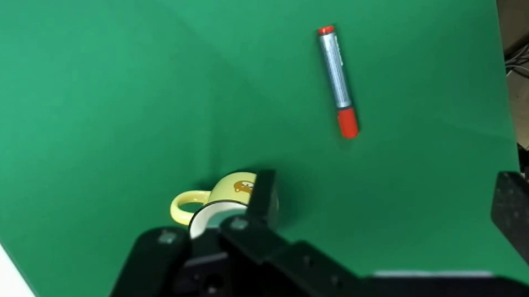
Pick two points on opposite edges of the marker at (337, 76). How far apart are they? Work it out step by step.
Physical size ~ 12.8 cm
Opposite edges: (326, 26), (351, 138)
Size in pixels = sqrt((351 - 326)**2 + (138 - 26)**2) = 115 px
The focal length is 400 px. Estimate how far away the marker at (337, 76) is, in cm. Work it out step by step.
Distance = focal length * physical size / size in pixels = 400 * 12.8 / 115 = 44.5 cm
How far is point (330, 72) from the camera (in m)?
0.443
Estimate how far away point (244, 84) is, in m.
0.467
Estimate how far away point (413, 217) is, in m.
0.516
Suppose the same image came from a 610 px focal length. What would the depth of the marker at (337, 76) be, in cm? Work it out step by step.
Distance = focal length * physical size / size in pixels = 610 * 12.8 / 115 = 67.9 cm
